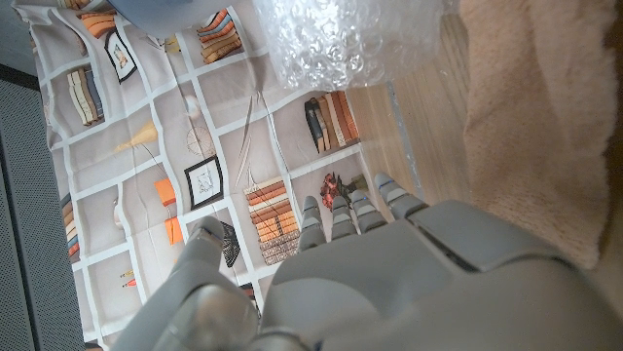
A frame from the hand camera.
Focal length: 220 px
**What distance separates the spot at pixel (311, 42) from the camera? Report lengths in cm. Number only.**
12.2

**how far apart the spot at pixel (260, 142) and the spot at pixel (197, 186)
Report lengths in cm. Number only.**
20.2

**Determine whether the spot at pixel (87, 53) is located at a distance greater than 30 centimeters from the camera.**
yes

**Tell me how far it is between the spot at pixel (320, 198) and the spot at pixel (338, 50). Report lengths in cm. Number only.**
43.6

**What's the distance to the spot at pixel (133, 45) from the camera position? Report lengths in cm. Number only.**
58.6

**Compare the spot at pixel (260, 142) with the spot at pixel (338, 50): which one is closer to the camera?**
spot at pixel (338, 50)

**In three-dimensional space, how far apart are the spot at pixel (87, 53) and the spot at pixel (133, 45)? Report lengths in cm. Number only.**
20.8

